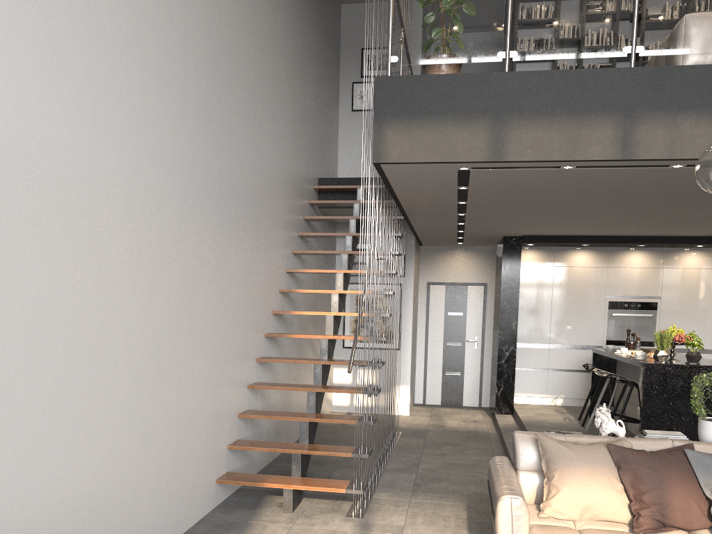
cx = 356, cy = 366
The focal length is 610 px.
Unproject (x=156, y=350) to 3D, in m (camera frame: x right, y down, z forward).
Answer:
(-1.23, -0.10, 3.77)

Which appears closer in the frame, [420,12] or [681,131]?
[681,131]

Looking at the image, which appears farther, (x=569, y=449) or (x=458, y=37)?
(x=458, y=37)

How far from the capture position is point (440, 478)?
5.80m

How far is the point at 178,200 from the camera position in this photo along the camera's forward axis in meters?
3.98

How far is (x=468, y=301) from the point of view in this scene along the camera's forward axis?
1003 centimetres

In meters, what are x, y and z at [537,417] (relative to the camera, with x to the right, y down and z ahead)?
(2.35, 0.67, 7.89)

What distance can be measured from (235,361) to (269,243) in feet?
4.63

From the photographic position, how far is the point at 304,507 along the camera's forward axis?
4.88 meters

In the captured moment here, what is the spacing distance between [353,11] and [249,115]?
185 inches

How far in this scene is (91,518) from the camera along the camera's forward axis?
3154 mm

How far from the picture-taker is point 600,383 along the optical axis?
23.9ft

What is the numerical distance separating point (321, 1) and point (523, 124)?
4.74 m

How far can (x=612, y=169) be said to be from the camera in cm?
441

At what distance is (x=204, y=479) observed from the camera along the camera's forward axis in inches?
181

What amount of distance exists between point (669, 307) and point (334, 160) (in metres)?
5.19

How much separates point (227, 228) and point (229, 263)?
27 cm

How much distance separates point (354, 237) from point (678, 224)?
3728 mm

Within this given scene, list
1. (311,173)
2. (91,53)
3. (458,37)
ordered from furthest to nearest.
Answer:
(311,173)
(458,37)
(91,53)

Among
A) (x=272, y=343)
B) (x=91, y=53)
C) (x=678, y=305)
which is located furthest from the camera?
(x=678, y=305)

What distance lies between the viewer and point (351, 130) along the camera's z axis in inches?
352

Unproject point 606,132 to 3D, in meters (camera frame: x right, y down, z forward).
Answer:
(1.70, -1.58, 4.12)

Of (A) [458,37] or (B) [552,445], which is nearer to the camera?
(B) [552,445]
